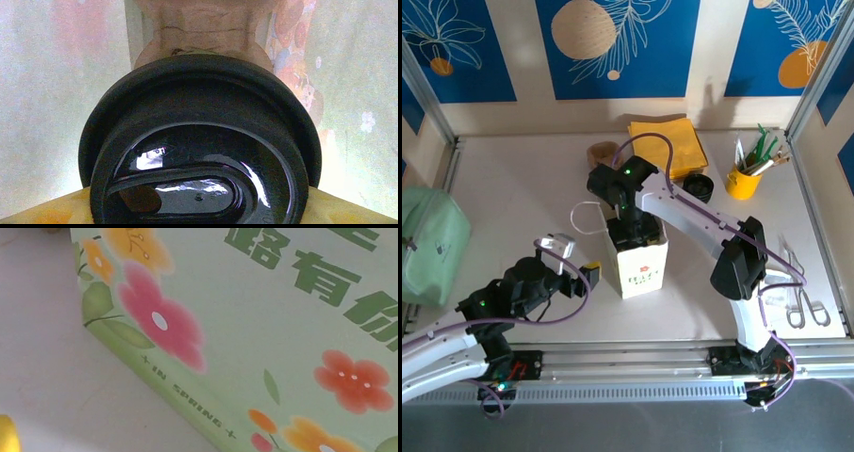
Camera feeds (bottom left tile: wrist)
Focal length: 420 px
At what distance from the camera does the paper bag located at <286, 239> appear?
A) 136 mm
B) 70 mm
A
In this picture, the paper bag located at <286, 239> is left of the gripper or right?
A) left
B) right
B
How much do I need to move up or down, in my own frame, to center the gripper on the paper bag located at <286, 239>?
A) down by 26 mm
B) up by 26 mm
B
